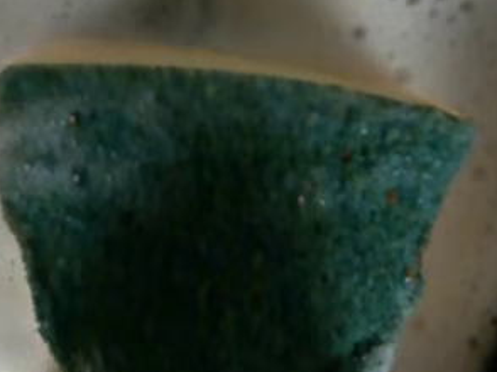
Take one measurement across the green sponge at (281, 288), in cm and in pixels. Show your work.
Real size ≈ 5.2 cm
Endpoints: (31, 288), (420, 288)
Size in the image = 420 − 31 = 389 px
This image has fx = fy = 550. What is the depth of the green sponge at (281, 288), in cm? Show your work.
Distance = focal length × real size / size in the image = 550 × 5.2 / 389 = 7.4 cm
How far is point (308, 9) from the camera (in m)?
0.083
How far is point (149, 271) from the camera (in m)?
0.070
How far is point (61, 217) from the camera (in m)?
0.070
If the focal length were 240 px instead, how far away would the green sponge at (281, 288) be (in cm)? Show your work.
Distance = focal length × real size / size in the image = 240 × 5.2 / 389 = 3.2 cm
